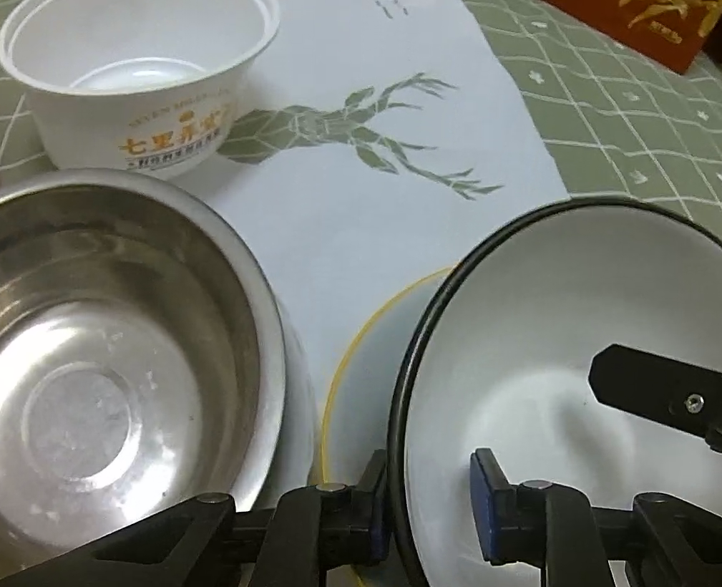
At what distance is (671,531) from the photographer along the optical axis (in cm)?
6.8

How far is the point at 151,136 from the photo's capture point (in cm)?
22.5

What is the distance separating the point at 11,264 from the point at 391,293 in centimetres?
17.1

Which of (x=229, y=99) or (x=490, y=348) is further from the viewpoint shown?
(x=229, y=99)

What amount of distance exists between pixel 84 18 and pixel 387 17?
237 millimetres

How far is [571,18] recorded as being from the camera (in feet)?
1.569

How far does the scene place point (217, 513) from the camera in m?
0.088

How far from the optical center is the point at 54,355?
199 mm

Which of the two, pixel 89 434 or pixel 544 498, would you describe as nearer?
pixel 544 498

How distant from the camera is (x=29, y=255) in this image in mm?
194

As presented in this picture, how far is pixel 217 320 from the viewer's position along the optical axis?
0.623 feet

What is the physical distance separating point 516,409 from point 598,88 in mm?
341

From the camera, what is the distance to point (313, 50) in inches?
13.72

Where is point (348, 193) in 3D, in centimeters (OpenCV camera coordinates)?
(-0.7, -5.2, 27.5)

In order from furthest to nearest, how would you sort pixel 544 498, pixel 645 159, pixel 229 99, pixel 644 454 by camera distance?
pixel 645 159, pixel 229 99, pixel 644 454, pixel 544 498

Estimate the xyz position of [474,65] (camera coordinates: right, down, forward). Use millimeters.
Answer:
(79, -171, 367)

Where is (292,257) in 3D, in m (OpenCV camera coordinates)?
(-0.032, -0.017, 0.248)

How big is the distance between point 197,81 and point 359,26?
0.701 ft

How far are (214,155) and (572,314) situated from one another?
0.206 meters

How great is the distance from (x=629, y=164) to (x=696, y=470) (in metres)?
0.252

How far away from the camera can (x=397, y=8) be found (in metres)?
0.404

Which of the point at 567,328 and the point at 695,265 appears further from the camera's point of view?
the point at 567,328

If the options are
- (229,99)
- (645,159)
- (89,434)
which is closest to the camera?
(89,434)
